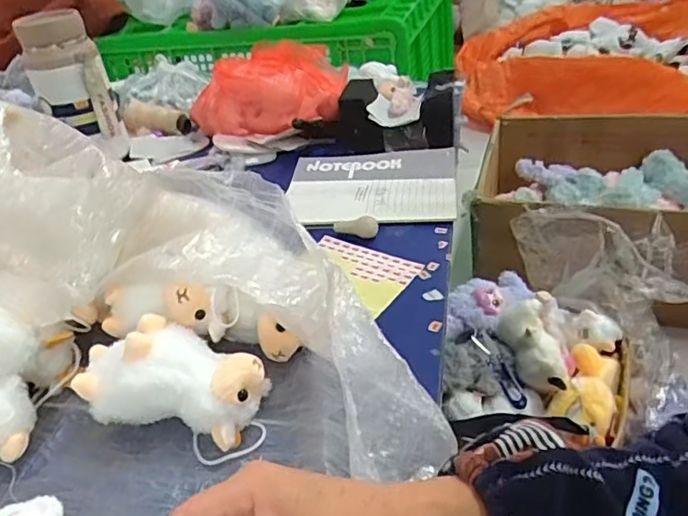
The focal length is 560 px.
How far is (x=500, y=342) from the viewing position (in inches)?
31.36

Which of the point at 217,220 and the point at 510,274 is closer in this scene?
the point at 217,220

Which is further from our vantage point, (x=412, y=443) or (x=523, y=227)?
(x=523, y=227)

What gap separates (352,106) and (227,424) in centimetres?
47.0

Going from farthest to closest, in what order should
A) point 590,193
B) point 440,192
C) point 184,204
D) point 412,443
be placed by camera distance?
1. point 590,193
2. point 440,192
3. point 184,204
4. point 412,443

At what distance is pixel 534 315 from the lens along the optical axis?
2.563 ft

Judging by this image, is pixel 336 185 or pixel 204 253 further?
pixel 336 185

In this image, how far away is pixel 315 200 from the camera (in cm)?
63.6

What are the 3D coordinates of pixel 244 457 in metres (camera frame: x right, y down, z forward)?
(-0.066, 0.133, 0.373)

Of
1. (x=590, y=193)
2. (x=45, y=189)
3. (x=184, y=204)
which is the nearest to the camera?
(x=45, y=189)

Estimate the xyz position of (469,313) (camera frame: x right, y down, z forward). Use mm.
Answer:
(188, 83, 835)

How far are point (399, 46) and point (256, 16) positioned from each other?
0.880 feet

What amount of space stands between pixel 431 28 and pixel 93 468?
1056 mm

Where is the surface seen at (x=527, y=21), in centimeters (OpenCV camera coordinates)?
(83.5, -107.6, 252.5)

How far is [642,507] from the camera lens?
0.283 metres

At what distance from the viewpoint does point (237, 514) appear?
0.256m

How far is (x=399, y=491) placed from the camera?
10.83 inches

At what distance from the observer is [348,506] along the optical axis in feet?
0.847

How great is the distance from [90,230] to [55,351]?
0.319 ft

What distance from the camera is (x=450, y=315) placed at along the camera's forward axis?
83.7cm

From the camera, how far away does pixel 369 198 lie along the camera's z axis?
24.78 inches

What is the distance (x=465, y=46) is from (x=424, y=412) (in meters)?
2.305

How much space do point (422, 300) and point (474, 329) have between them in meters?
0.364
